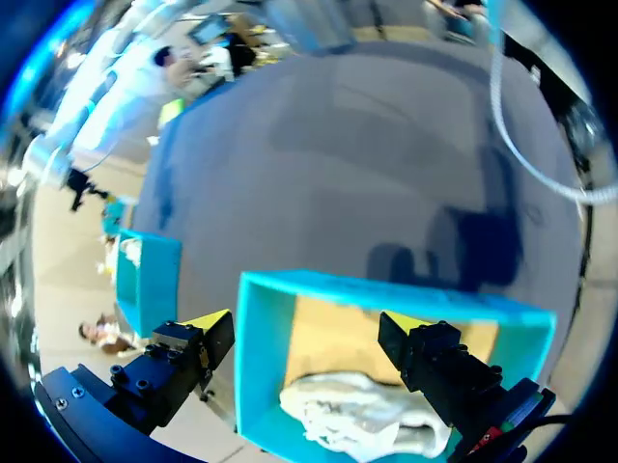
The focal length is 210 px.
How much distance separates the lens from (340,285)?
233 mm

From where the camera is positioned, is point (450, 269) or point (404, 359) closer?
point (404, 359)

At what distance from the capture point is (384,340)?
101mm

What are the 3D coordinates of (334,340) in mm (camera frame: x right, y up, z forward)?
(45, -171, 304)

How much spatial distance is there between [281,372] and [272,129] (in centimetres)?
52.1

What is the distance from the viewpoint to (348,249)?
321 mm

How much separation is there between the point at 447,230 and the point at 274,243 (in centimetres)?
30.2

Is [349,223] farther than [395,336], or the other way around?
[349,223]

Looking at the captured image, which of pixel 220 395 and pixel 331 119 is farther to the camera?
pixel 220 395

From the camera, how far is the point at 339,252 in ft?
1.072

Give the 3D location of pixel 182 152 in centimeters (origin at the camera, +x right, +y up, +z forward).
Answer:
(-48.7, 32.5, 63.7)

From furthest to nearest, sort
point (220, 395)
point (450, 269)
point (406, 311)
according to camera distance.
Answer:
point (220, 395), point (450, 269), point (406, 311)

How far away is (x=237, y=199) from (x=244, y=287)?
28.1 centimetres

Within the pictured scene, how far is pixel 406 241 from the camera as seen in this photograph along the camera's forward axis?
0.929ft

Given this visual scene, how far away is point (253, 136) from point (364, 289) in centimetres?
44.1

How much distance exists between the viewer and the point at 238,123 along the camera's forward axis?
49.8 centimetres

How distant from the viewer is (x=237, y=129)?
0.496 m

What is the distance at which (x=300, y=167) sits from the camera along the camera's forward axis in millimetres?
382

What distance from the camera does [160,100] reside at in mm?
1466

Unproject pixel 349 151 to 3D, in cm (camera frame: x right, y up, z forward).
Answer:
(7.6, 15.3, 34.3)

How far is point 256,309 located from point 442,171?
34.7cm

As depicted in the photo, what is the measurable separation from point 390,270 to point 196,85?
229.8 centimetres

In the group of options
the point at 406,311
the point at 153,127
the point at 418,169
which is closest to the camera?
the point at 406,311
